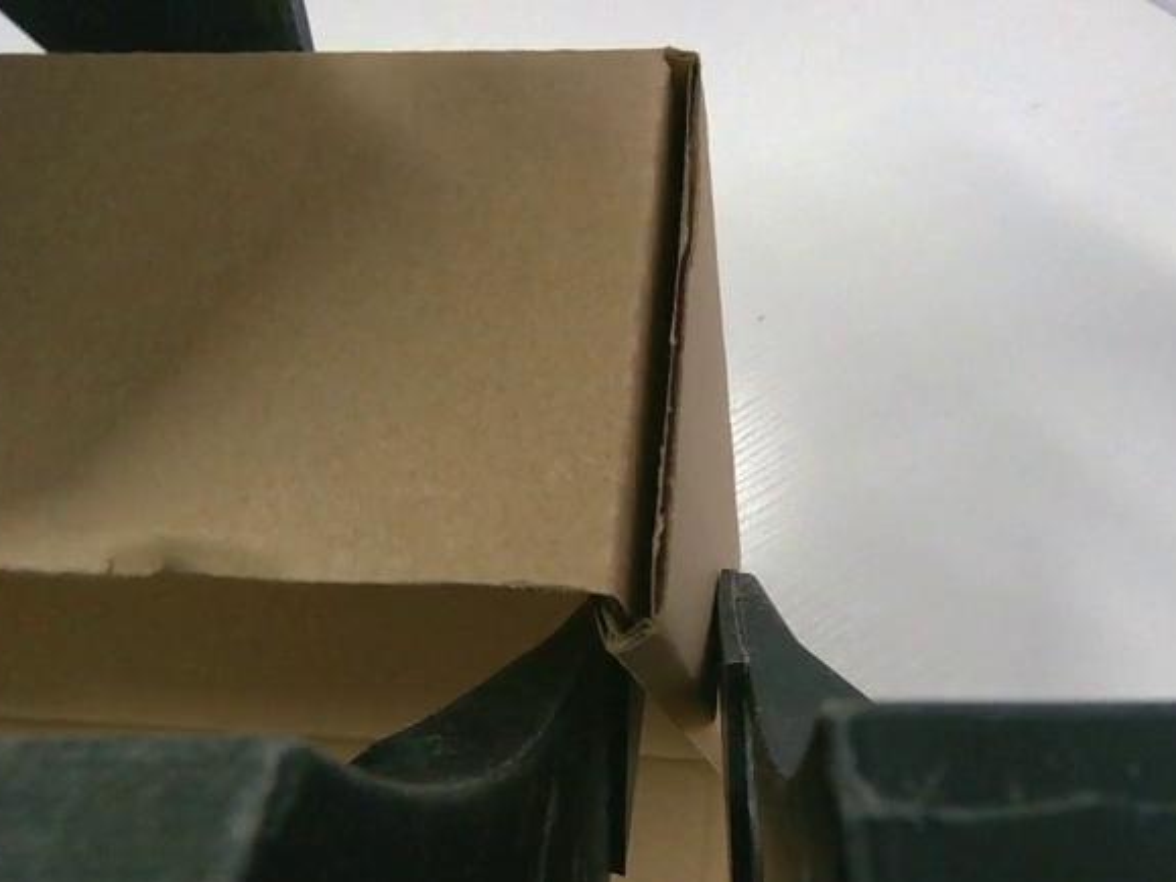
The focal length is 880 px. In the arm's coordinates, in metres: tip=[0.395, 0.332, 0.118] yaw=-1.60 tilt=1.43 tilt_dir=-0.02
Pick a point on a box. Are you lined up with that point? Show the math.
Box: pixel (285, 415)
Going straight down, the gripper lands at: (683, 594)
Gap right in the picture ≈ -0.029 m
Gap up in the picture ≈ -0.019 m, ignoring height (the point only appears above the landing spot because of the viewpoint)
Picture right, in the arm's axes = (cos(yaw), sin(yaw)) = (cos(-1.60), sin(-1.60)) = (-0.029, -1.000)
Picture up, in the arm's axes = (-sin(yaw), cos(yaw)) = (1.000, -0.029)
Move = gap right × picture right + gap up × picture up = -0.029 × (-0.029, -1.000) + (-0.019) × (1.000, -0.029) = (-0.018, 0.030) m
New position = tip + move = (0.395, 0.332) + (-0.018, 0.030) = (0.377, 0.362) m
Length of the move = √((-0.018)² + 0.030²) = 0.035 m
Lined up (within 0.02 m)? 0.035 ≥ 0.02, so no
